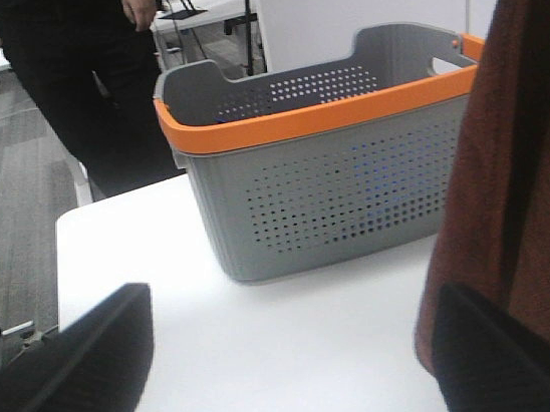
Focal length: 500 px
Query: From the person at x=71, y=65, how far is the spot at x=246, y=225? In cm, please.
Result: About 90.4 cm.
Query: How far does the spot at x=197, y=272 lie from the point of view of this shot? In cm, please.
Result: About 49.5 cm.
Query: So how far away from us is the spot at x=361, y=381 in this picture? In cm, please.
Result: About 37.5 cm.
Query: Range to the spot at x=22, y=210? In cm, please.
Result: About 196.8 cm.
Query: Depth estimate for the person at x=71, y=65, please. In cm, please.
Result: About 115.6 cm.
